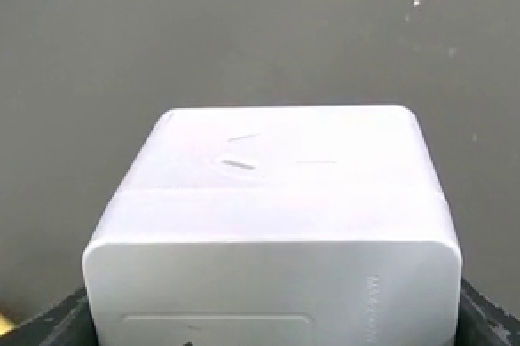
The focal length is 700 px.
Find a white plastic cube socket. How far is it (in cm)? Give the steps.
Pixel: (272, 261)
Endpoints: (91, 306), (456, 306)
Size in the image = 456 - 91 = 365 px
Physical size ≈ 5.8 cm
Depth = focal length × physical size / size in the image = 700 × 5.8 / 365 = 11.1 cm
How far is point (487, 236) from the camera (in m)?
0.191
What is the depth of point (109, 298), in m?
0.109
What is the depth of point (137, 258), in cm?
10.6
